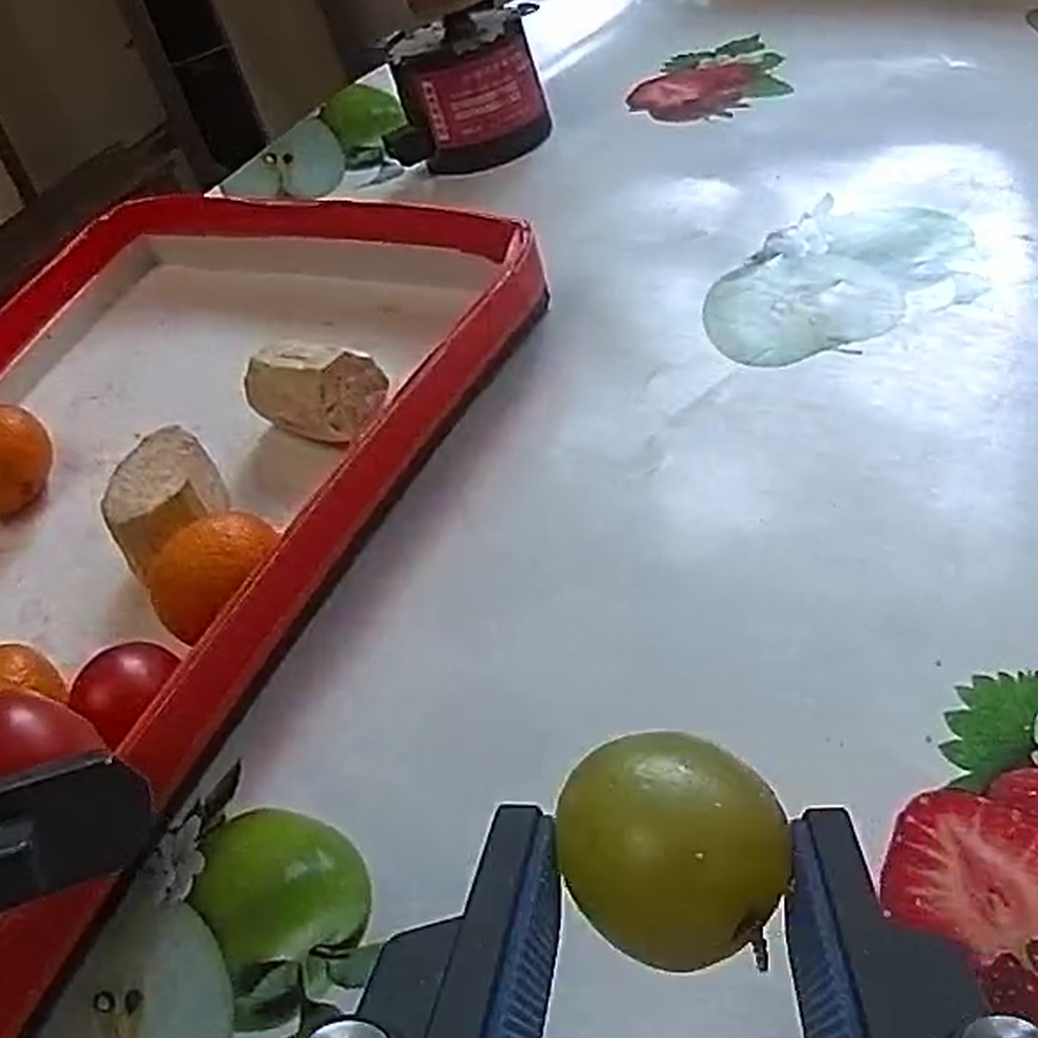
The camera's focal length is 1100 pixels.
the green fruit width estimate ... 2.6 centimeters
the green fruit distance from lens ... 11.2 centimeters
